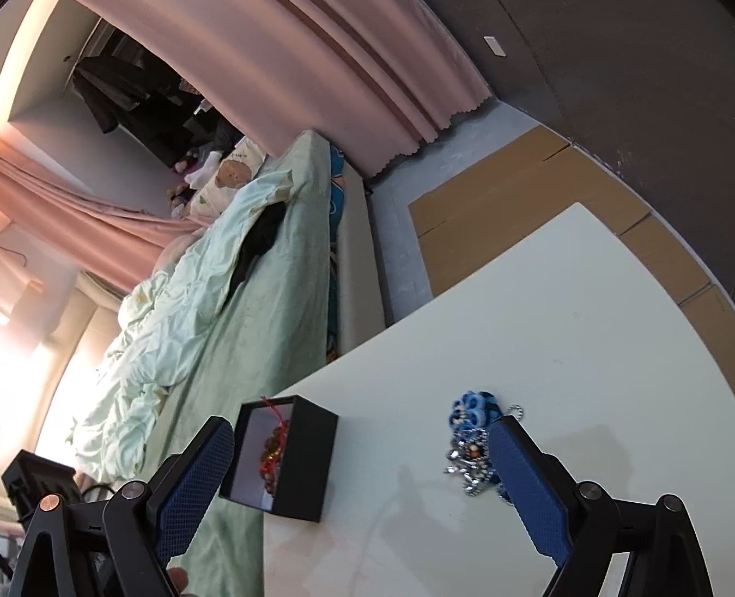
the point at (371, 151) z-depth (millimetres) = 1518
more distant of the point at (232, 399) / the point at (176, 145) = point at (176, 145)
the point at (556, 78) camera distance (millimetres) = 684
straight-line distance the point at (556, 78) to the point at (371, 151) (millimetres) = 979
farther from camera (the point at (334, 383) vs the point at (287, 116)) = point at (287, 116)
